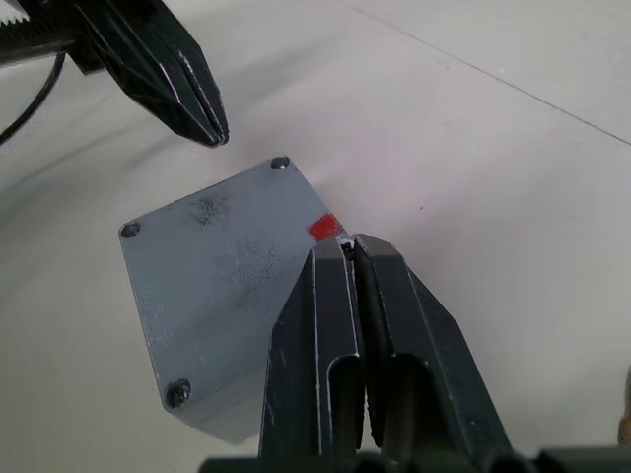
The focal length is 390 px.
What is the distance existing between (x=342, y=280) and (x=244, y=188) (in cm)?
8.3

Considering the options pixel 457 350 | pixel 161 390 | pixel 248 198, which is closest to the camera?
pixel 457 350

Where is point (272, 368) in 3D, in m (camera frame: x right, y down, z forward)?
(-0.007, 0.021, 0.061)

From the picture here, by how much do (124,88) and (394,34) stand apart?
9.81 inches

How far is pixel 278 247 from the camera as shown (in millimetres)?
127

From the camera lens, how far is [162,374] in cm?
10.4

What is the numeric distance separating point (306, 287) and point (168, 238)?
74 millimetres

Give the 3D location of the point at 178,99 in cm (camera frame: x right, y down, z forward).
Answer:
(-4.7, -4.6, 13.1)

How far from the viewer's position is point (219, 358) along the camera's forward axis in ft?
0.341

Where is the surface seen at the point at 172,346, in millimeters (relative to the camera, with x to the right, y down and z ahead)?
(-40, 32, 108)

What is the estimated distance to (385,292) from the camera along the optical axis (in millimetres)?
69

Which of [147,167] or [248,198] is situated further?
[147,167]

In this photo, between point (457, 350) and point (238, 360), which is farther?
point (238, 360)

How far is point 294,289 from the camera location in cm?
7.4

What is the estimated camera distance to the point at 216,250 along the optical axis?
12.7 cm

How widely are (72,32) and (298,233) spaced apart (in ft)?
0.377

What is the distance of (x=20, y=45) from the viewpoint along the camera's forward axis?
134 millimetres

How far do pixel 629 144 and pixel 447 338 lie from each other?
0.233m

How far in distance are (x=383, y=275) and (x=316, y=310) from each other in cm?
1.5

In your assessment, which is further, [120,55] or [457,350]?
[120,55]

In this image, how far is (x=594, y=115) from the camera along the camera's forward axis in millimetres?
234

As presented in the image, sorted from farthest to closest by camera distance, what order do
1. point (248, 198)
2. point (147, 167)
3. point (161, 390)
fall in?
point (147, 167)
point (248, 198)
point (161, 390)

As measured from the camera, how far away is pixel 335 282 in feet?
0.236
